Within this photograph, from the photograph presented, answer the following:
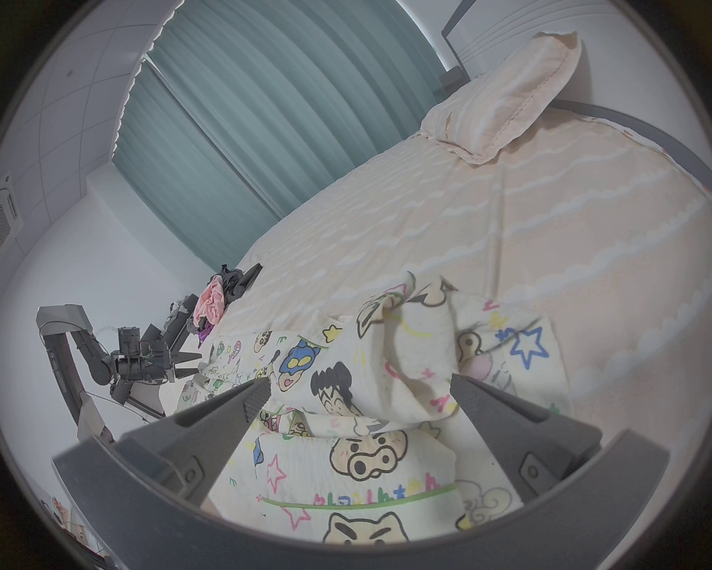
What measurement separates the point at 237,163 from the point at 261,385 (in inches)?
77.22

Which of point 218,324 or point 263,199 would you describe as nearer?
point 218,324

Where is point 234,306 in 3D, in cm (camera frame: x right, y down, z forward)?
(-41.5, 7.2, 58.9)

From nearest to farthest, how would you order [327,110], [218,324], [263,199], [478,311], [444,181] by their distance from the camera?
[478,311] → [444,181] → [218,324] → [327,110] → [263,199]

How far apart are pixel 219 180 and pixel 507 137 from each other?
6.920ft

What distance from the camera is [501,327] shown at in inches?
3.68

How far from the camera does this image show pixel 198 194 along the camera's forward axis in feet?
5.004

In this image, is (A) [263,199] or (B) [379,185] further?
(A) [263,199]

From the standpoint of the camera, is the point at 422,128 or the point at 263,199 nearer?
the point at 422,128

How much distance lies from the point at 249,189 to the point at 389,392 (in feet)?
6.443

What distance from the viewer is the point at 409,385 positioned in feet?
0.335

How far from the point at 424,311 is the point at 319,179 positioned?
1613 millimetres

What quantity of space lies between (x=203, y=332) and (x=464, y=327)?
842 millimetres

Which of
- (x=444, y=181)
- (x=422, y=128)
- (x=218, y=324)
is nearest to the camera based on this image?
(x=444, y=181)

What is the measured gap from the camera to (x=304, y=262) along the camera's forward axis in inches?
16.95

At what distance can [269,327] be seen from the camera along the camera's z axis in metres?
0.323

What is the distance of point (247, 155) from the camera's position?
1.300 m

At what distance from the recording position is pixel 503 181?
0.206 metres

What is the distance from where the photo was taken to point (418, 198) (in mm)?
308

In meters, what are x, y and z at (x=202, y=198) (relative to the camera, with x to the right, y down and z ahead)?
(-1.597, -0.905, 1.559)

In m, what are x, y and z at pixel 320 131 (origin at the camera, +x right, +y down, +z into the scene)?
(-0.260, -1.122, 1.160)

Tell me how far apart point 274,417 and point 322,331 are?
4.31 inches

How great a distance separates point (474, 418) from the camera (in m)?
0.066
